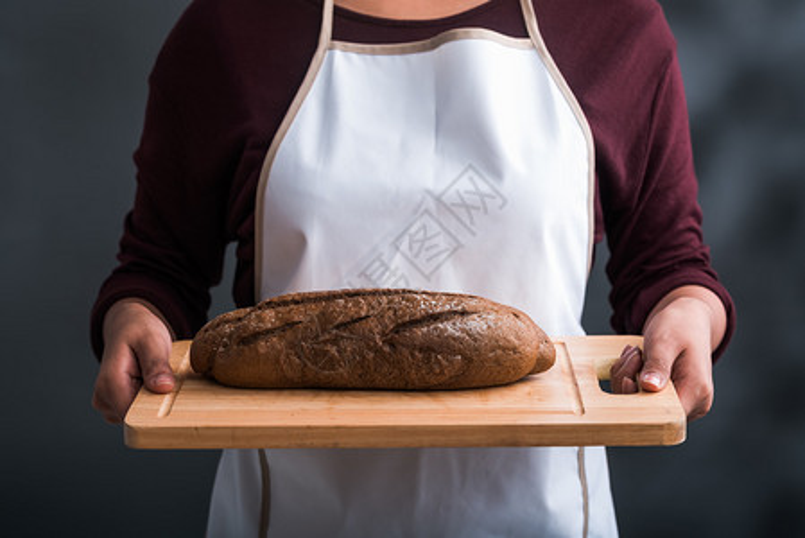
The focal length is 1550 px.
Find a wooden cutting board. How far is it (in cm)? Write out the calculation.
Location: (415, 416)
Edges: (129, 416), (678, 406)
Span in the image = sqrt((678 - 129)^2 + (416 - 406)^2) = 549 px
Real span: about 35.7 cm
Distance from the camera = focal length * real span / span in the image = 1550 * 35.7 / 549 = 100.8 cm
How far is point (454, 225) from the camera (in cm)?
116.5
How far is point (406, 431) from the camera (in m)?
0.994
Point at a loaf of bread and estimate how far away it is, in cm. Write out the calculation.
Location: (370, 343)
Edges: (190, 347), (549, 339)
Span in the image = sqrt((549 - 190)^2 + (347 - 339)^2) = 359 px
Real span: about 24.7 cm
Distance from the camera = focal length * real span / span in the image = 1550 * 24.7 / 359 = 106.6 cm
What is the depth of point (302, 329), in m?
1.077
